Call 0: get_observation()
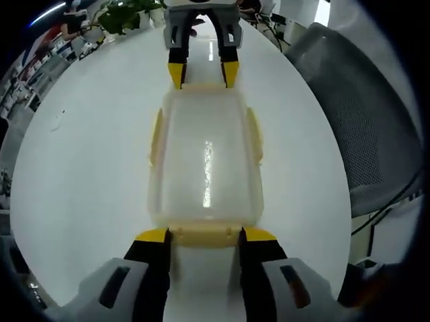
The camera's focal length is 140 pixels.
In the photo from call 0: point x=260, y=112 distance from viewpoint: 177 mm
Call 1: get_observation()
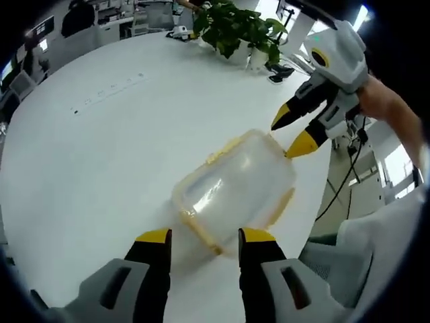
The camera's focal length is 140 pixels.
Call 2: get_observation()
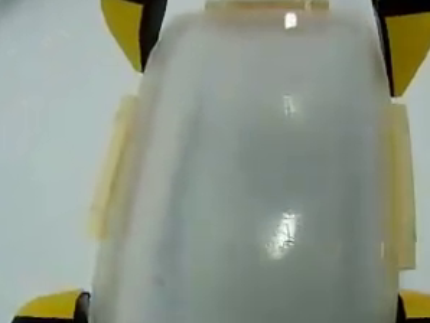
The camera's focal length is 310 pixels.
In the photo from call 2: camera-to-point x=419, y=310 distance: 75 mm
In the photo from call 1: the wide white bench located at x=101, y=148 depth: 205 mm
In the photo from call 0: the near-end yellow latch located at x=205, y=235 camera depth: 107 mm
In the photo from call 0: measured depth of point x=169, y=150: 154 mm
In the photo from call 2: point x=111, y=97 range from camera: 230 mm
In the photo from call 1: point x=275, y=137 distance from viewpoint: 326 mm
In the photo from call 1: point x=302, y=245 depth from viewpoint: 217 mm
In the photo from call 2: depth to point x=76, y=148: 220 mm
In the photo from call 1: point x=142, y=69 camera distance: 336 mm
